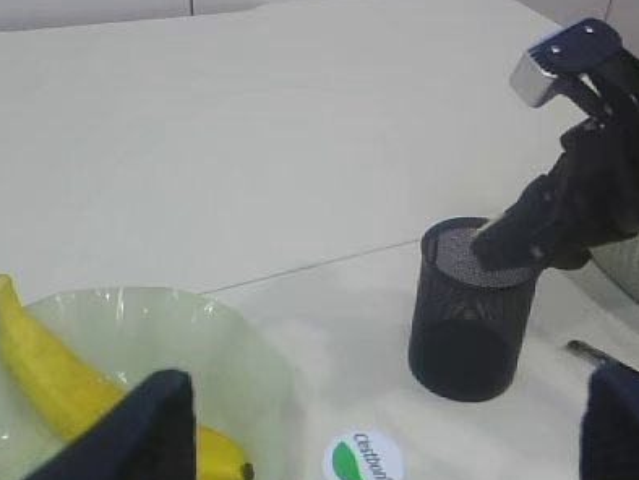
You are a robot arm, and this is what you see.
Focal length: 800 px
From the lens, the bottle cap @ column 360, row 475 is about 290 mm away.
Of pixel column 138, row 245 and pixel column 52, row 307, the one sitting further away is pixel column 138, row 245.
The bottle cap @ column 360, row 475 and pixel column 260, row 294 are 363 mm apart.
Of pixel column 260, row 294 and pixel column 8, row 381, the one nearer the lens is pixel column 8, row 381.
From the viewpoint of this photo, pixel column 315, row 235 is 713 mm away.
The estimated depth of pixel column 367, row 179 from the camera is 795 mm.
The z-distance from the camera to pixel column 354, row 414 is 547 mm.
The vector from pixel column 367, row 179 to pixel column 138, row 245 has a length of 236 mm.
